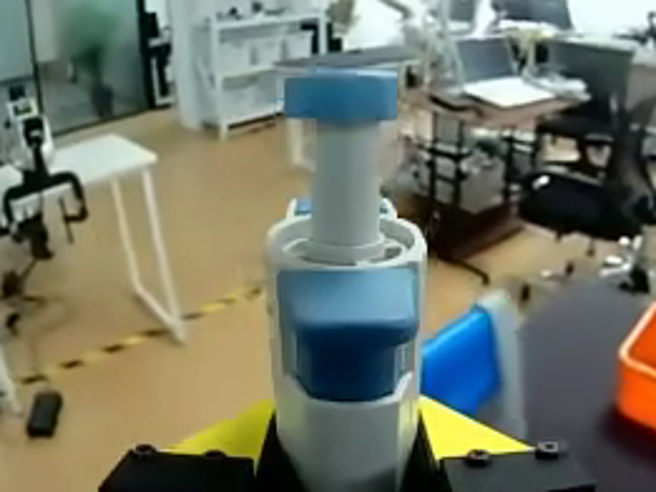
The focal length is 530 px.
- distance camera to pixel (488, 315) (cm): 35.3
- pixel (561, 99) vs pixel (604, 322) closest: pixel (604, 322)
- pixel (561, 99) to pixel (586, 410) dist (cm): 189.6
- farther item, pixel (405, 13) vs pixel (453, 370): pixel (405, 13)
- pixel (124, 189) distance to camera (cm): 351.8
